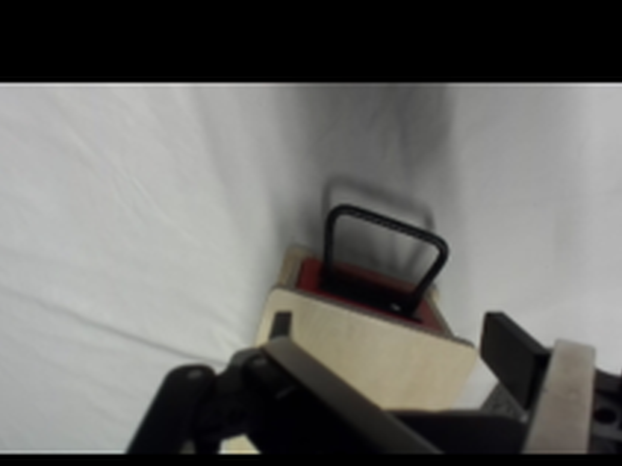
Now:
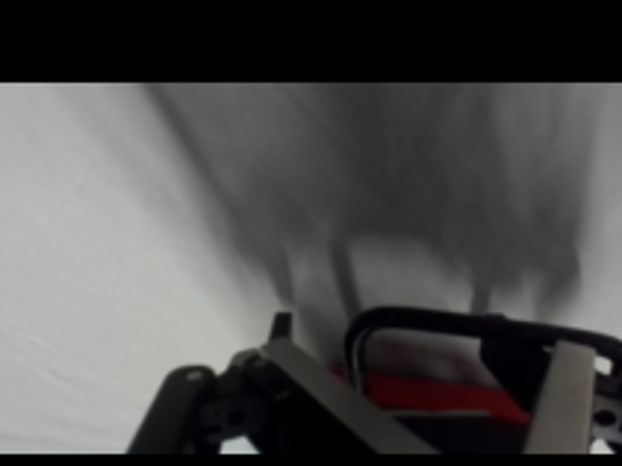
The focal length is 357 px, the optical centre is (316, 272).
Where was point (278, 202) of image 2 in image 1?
[311, 117]
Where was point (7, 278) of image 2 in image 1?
[141, 135]
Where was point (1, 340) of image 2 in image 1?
[111, 179]
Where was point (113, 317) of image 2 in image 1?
[195, 172]
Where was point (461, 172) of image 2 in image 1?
[396, 119]
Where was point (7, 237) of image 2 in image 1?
[155, 110]
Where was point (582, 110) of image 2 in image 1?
[445, 101]
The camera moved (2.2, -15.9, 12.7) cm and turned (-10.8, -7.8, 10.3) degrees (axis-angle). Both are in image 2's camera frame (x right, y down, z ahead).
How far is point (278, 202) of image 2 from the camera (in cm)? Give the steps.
Same point in image 1: (311, 117)
Lens distortion: small
Corrected for the turn = (311, 117) rotated by (10.8, 7.8, -10.3) degrees = (324, 28)
Disparity in y = 28 − 202 = -174 px
Pixels from centre = 28 − 272 = -244 px
Depth = (focal length × move down − pixels from centre × move ahead) ÷ disparity = (357 × (-15.9) − (-244) × 12.7) ÷ (-174) = (-5676.3 − (-3098.8)) ÷ (-174) = -2577.5 ÷ (-174) = 14.8 cm
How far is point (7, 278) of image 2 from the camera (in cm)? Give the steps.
Same point in image 1: (141, 135)
Lens distortion: small
Corrected for the turn = (141, 135) rotated by (10.8, 7.8, -10.3) degrees = (158, 94)
Disparity in y = 94 − 278 = -184 px
Pixels from centre = 94 − 272 = -178 px
Depth = (focal length × move down − pixels from centre × move ahead) ÷ disparity = (357 × (-15.9) − (-178) × 12.7) ÷ (-184) = (-5676.3 − (-2260.6)) ÷ (-184) = -3415.7 ÷ (-184) = 18.6 cm
